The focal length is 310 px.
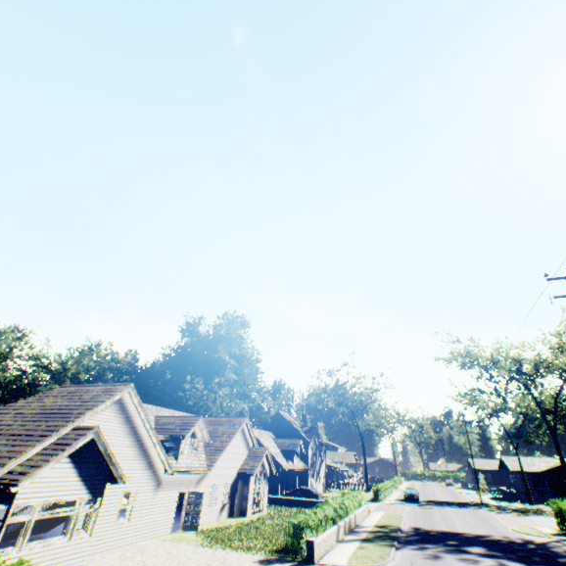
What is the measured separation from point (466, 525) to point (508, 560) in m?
12.4

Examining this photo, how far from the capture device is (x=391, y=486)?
55763 millimetres

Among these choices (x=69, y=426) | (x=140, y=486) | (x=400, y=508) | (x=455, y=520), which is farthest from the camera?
(x=400, y=508)

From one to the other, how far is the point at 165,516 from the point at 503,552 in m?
21.1

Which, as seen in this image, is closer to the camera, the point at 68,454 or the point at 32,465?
the point at 32,465

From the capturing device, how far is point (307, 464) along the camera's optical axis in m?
46.1

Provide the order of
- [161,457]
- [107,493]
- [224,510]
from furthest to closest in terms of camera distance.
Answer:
1. [224,510]
2. [161,457]
3. [107,493]

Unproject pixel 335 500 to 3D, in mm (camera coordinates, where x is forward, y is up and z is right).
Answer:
(23601, -16478, 3995)

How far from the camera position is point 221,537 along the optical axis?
19.6 m

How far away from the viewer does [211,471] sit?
2419 cm

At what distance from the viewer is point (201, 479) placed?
23890mm

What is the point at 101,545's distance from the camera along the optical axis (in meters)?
16.2

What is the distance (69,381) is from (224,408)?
107 feet

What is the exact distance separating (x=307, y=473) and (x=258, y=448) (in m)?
19.7

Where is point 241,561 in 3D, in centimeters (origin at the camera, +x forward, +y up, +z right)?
(1552, -1365, -199)

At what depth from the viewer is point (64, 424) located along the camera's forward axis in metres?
15.1

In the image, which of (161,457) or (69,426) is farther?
(161,457)

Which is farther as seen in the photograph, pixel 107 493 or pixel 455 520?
pixel 455 520

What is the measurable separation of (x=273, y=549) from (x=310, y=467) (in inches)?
1300

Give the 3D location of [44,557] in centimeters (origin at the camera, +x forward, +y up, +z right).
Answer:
(1288, -1093, -940)

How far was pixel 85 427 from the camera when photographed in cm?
1509

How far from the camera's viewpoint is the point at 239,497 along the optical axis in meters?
27.9

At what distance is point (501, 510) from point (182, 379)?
2220 inches
